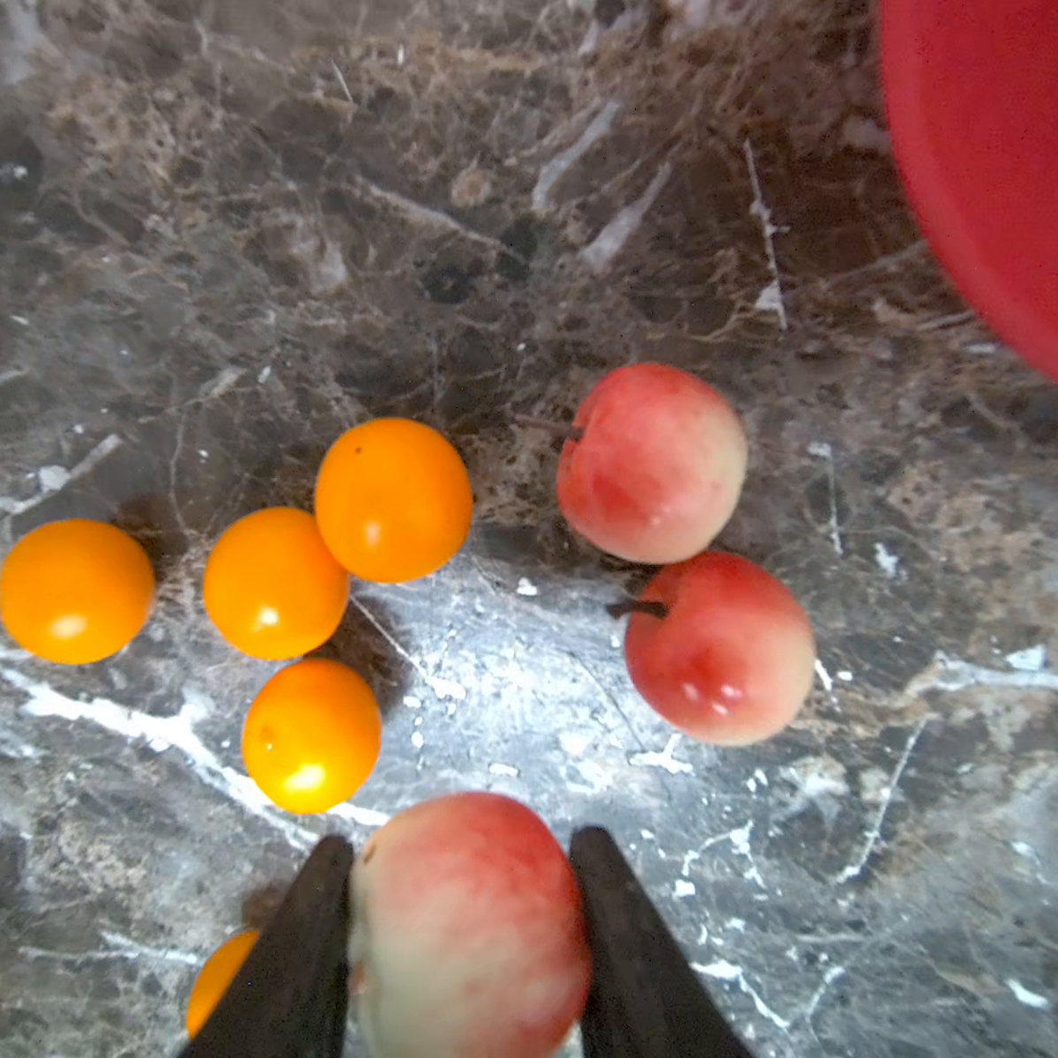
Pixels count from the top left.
> The orange fruit seen at (392, 490) width? Answer in mm.
32 millimeters
> For the log: distance between the small glossy fruit seen at (75, 582) and the glossy pink-red fruit seen at (469, 953)? Answer in mm.
118 millimeters
